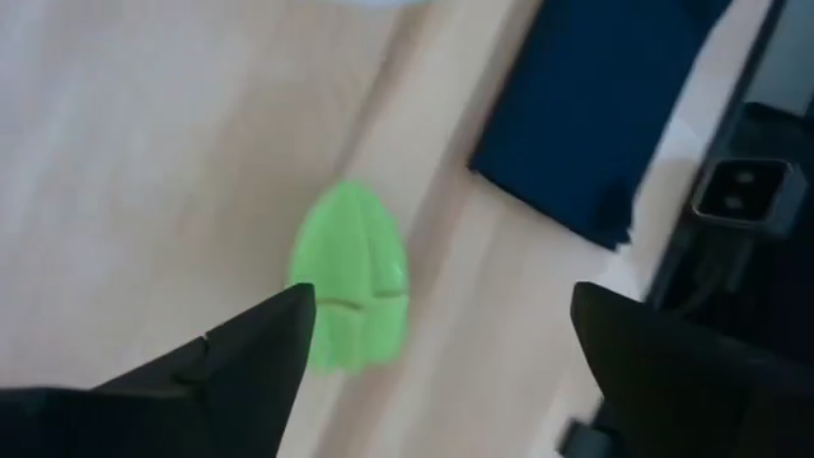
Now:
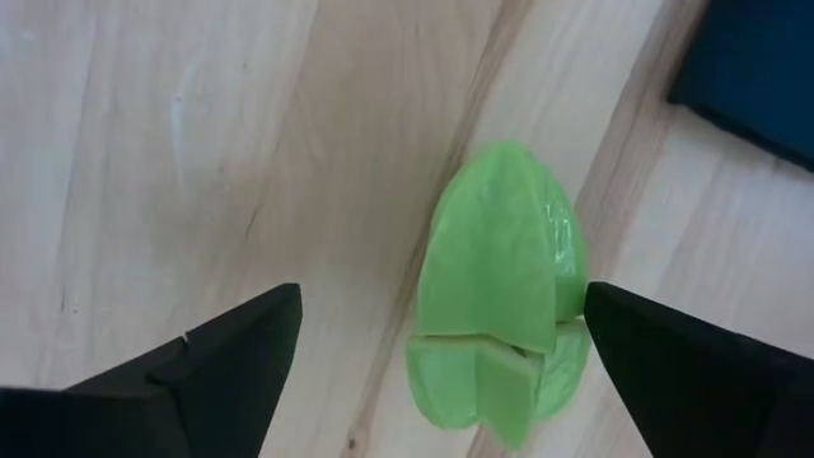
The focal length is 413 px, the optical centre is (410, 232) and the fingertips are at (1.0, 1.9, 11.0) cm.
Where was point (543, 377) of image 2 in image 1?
[370, 325]
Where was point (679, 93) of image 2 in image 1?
[473, 163]
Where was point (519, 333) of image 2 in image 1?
[352, 294]
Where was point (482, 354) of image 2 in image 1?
[331, 309]
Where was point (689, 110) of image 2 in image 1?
[482, 175]
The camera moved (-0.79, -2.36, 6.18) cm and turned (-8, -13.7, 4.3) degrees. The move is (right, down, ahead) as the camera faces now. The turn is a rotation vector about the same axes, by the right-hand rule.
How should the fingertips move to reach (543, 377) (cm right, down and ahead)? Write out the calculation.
Same point in image 1: (370, 325)
Lens distortion: small
Without the rotation = (370, 325) rotated by (8, 13.7, -4.3) degrees = (474, 265)
Shift in y = 265 - 377 = -112 px
Pixels from centre = 265 - 232 = 33 px
Depth = (focal length · move down - pixels from centre · move ahead) / shift = (413 · (-2.36) - 33 · 6.18) / (-112) = (-974.68 - 203.94) / (-112) = -1178.62 / (-112) = 10.5 cm
Right of the camera = (x - centre x) · depth / focal length = (543 - 410) · 10.5 / 413 = 3.4 cm
Down from the camera = (y - centre y) · depth / focal length = (377 - 232) · 10.5 / 413 = 3.7 cm
Offset = (right, down, depth) - fingertips = (3.4, 3.7, 10.5) - (1.0, 1.9, 11.0) = (2.4, 1.8, -0.5) cm
Between the fingers? maybe
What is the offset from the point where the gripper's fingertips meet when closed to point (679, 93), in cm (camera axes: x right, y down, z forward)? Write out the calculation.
Same point in image 1: (473, 163)
Lens distortion: small
Without the rotation = (473, 163) rotated by (8, 13.7, -4.3) degrees = (576, 86)
Shift in x = 576 - 679 = -103 px
Pixels from centre = 576 - 410 = 166 px
Depth = (focal length · move right - pixels from centre · move ahead) / shift = (413 · (-0.79) - 166 · 6.18) / (-103) = (-326.27 - 1025.88) / (-103) = -1352.15 / (-103) = 13.1 cm
Right of the camera = (x - centre x) · depth / focal length = (679 - 410) · 13.1 / 413 = 8.5 cm
Down from the camera = (y - centre y) · depth / focal length = (93 - 232) · 13.1 / 413 = -4.4 cm
Offset = (right, down, depth) - fingertips = (8.5, -4.4, 13.1) - (1.0, 1.9, 11.0) = (7.5, -6.3, 2.1) cm
Between the fingers? no
